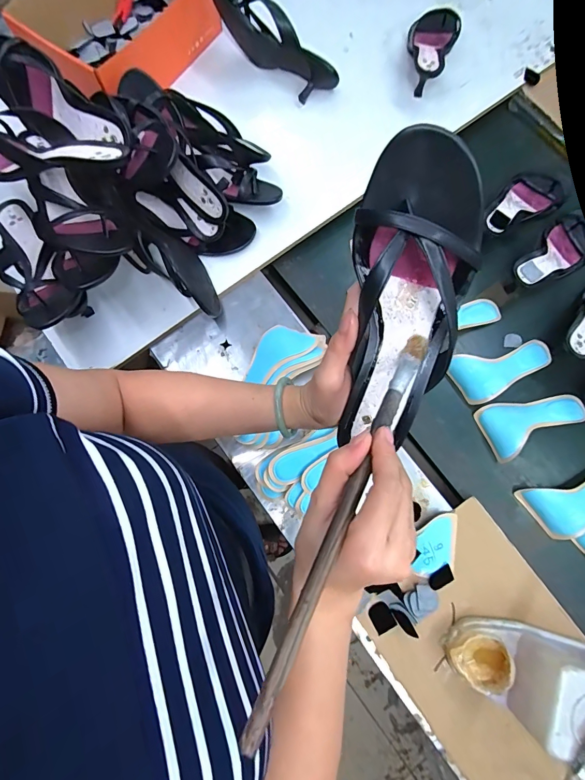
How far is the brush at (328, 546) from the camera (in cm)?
23.4
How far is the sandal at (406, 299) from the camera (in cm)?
28.1
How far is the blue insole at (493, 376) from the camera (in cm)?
62.2
